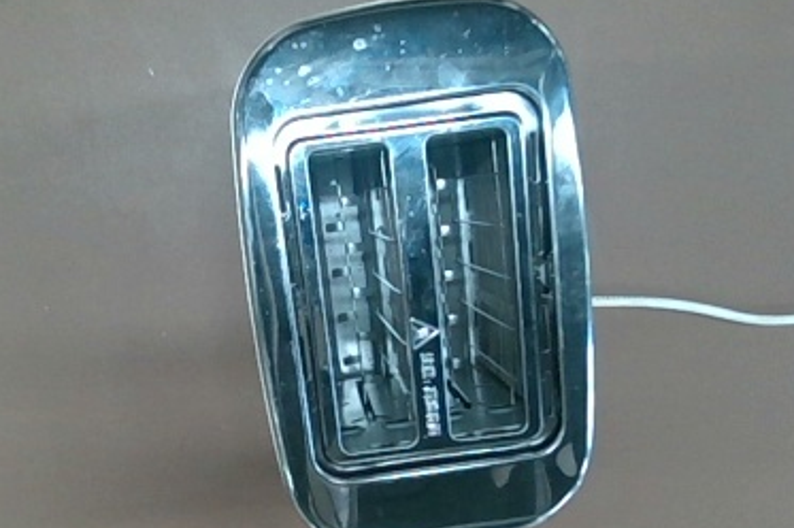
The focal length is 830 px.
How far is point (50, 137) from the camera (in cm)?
53.1
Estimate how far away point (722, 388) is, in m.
0.571
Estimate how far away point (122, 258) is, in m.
0.548
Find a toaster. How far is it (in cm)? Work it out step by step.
Position in the image: (414, 265)
Endpoints: (248, 297), (589, 260)
Apparent span = sqrt((589 - 248)**2 + (297 - 260)**2) = 343 px
Physical span ~ 15.6 cm
Depth = focal length * physical span / apparent span = 830 * 15.6 / 343 = 37.7 cm
